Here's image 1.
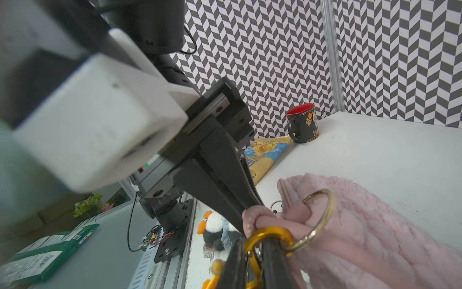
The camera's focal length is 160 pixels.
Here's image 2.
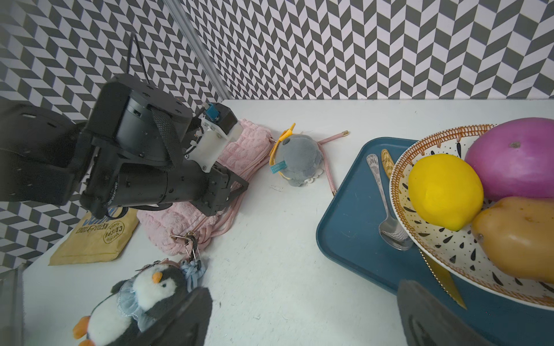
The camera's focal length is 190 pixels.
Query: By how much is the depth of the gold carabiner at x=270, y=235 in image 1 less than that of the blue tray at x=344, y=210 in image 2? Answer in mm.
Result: 194 mm
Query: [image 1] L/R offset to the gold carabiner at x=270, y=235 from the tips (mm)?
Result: right 16 mm
